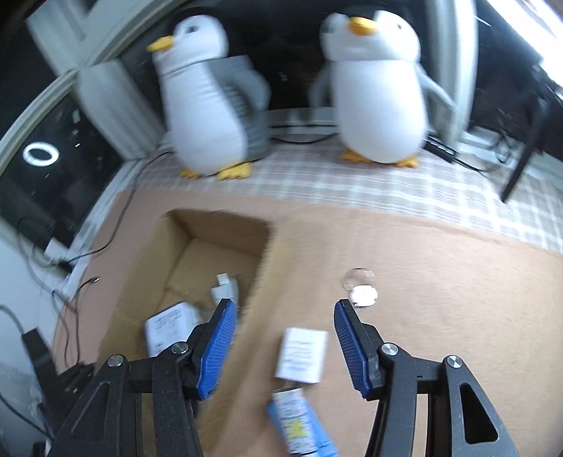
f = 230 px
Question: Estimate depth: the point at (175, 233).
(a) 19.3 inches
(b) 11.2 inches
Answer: (b) 11.2 inches

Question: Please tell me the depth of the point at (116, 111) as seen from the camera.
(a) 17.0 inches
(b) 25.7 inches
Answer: (a) 17.0 inches

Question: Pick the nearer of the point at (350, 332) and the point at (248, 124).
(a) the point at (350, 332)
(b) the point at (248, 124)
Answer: (a) the point at (350, 332)

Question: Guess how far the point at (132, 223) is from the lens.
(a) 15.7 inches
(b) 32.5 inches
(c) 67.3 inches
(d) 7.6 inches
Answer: (a) 15.7 inches

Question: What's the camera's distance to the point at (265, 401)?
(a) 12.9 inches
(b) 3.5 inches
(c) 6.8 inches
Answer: (c) 6.8 inches

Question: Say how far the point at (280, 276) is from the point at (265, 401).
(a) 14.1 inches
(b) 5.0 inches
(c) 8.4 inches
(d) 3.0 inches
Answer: (b) 5.0 inches

